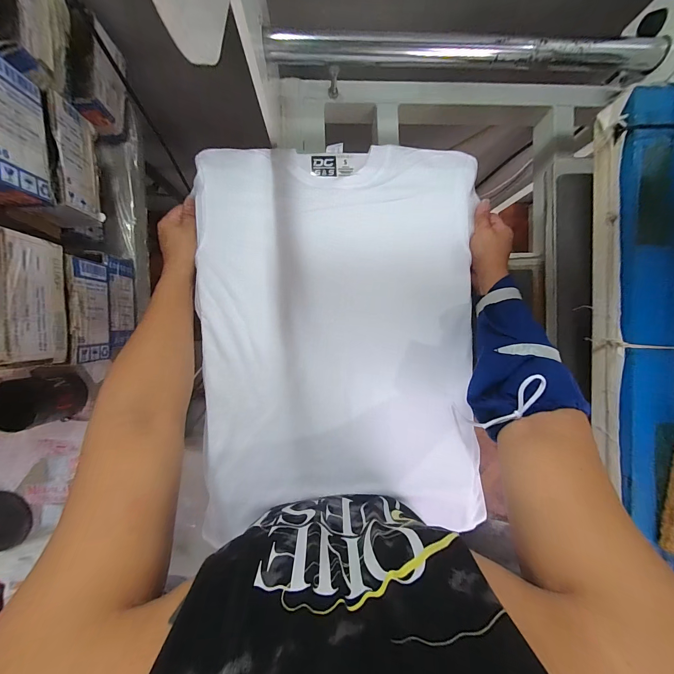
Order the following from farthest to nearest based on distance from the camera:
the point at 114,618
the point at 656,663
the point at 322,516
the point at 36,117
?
the point at 36,117 → the point at 322,516 → the point at 114,618 → the point at 656,663

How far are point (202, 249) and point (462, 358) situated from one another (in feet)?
1.359

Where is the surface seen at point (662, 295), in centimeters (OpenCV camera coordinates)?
(37.4, -4.8, 33.8)

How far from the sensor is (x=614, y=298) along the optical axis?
1.167 feet

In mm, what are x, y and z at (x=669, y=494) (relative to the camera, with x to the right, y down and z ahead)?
(387, 184, 344)

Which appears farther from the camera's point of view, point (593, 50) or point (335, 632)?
point (593, 50)

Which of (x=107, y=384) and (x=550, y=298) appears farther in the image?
(x=550, y=298)

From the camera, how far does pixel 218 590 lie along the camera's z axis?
0.201 metres

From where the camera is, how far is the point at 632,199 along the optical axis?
338 mm

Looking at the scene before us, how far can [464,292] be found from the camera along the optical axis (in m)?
0.446

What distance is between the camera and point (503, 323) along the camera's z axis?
38.0cm

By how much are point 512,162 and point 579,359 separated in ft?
2.501

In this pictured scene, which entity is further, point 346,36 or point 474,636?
point 346,36

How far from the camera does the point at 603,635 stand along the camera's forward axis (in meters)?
0.161

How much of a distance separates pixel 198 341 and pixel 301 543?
299mm

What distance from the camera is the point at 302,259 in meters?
0.427

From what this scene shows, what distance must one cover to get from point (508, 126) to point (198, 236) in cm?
90.9

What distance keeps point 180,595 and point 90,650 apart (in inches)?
1.95

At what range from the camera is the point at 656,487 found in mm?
346

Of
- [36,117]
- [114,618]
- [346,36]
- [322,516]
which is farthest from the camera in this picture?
[346,36]

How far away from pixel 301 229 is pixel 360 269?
10.3 centimetres

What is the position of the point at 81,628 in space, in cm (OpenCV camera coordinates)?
(-14.5, 16.5, 16.7)

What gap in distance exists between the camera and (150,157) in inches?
27.98
